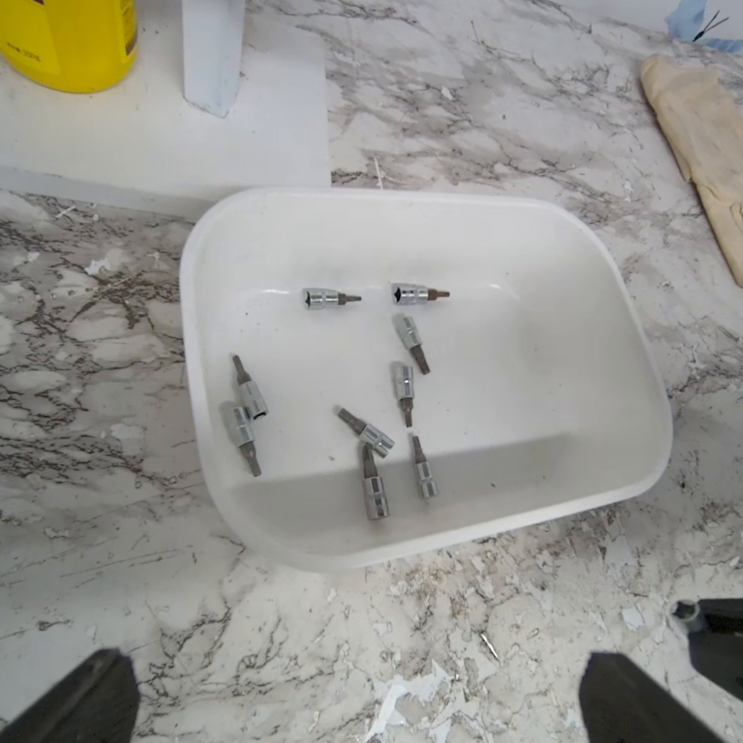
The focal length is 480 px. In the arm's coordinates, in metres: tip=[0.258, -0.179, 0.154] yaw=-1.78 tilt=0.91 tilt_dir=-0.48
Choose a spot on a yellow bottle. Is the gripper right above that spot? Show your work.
Yellow bottle: at (59, 18)
Where the gripper would land: (254, 639)
Gap right in the image: about -0.118 m
Gap up in the image: about 0.248 m
Image right, in the arm's axes = (cos(yaw), sin(yaw)) = (cos(-1.78), sin(-1.78)) = (-0.208, -0.978)
Image up, in the arm's axes = (-sin(yaw), cos(yaw)) = (0.978, -0.208)
Move = gap right * image right + gap up * image up = -0.118 * (-0.208, -0.978) + 0.248 * (0.978, -0.208) = (0.267, 0.064) m
New position = tip + move = (0.258, -0.179) + (0.267, 0.064) = (0.525, -0.115) m
Distance to move = sqrt(0.267^2 + 0.064^2) = 0.275 m
Lined up (within 0.02 m)? 0.275 >= 0.02, so no
